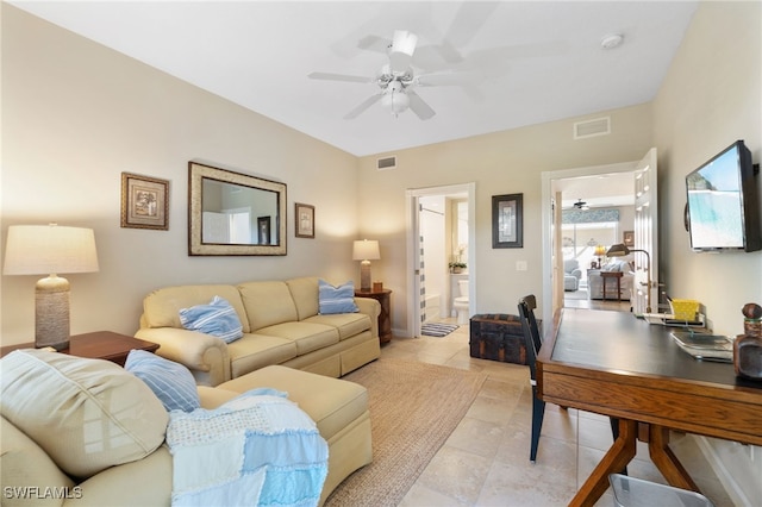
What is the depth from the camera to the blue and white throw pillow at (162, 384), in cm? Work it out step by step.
Opposite edges: (132, 349), (193, 410)
Real span across the view ≈ 34.1 cm
Span in the image = √((193 − 132)² + (410 − 349)²) = 86 px
Focal length ≈ 320 px
Distance from the camera = focal length × real span ÷ span in the image = 320 × 34.1 ÷ 86 = 126.9 cm
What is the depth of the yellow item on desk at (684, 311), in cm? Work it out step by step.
Opposite edges: (669, 304), (700, 304)
Real span across the view ≈ 19.4 cm
Span in the image = 700 − 669 = 31 px
Distance from the camera = focal length × real span ÷ span in the image = 320 × 19.4 ÷ 31 = 200.3 cm
